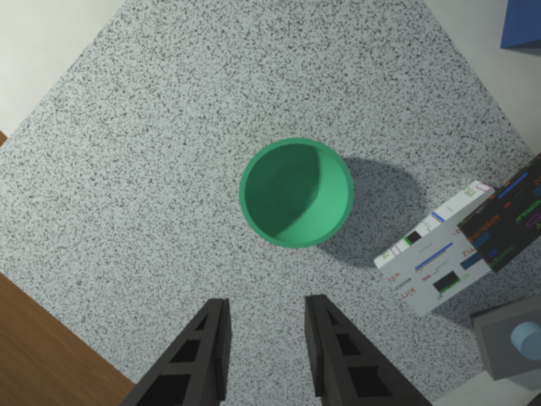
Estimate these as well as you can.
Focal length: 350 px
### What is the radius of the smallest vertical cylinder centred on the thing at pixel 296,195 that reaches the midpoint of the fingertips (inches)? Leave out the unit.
0.7

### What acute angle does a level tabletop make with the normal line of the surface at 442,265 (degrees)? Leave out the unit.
90

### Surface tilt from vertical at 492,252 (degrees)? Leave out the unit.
80

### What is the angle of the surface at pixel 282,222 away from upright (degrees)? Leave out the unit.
46

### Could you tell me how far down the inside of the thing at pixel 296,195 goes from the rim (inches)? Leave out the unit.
0.9

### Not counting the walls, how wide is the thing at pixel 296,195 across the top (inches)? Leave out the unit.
3.0

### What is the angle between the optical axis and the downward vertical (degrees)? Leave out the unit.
16

